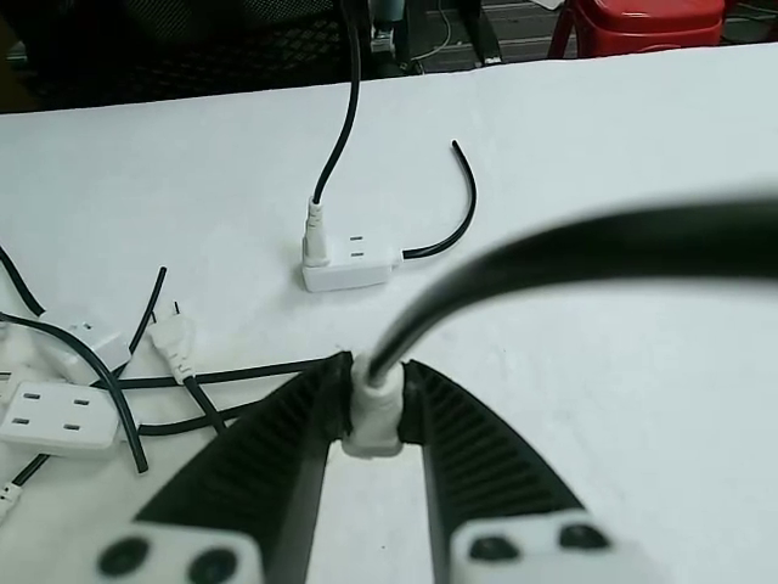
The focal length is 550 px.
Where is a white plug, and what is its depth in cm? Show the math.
Location: (57, 419)
Edges: (54, 454), (66, 384)
Size in the image = sqrt((66 - 54)^2 + (454 - 384)^2) = 71 px
Real size ≈ 3.1 cm
Distance = focal length * real size / size in the image = 550 * 3.1 / 71 = 24.0 cm
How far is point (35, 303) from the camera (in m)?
0.307
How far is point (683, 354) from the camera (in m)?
0.275
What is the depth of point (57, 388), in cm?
25.3
